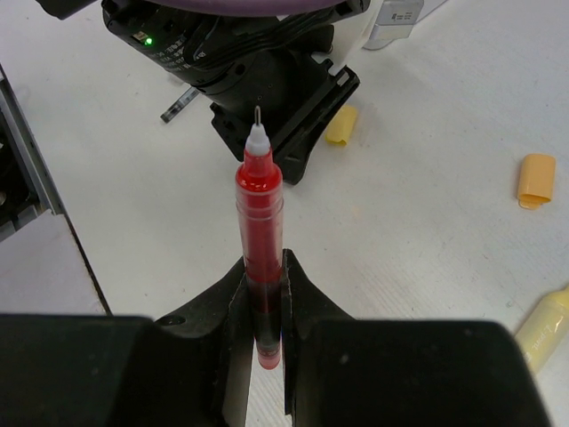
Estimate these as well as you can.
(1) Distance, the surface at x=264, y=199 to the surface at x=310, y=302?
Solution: 34mm
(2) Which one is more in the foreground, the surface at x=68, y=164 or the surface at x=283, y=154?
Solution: the surface at x=283, y=154
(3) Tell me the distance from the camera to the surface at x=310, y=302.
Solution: 89mm
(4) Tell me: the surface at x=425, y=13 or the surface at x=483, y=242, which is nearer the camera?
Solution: the surface at x=483, y=242
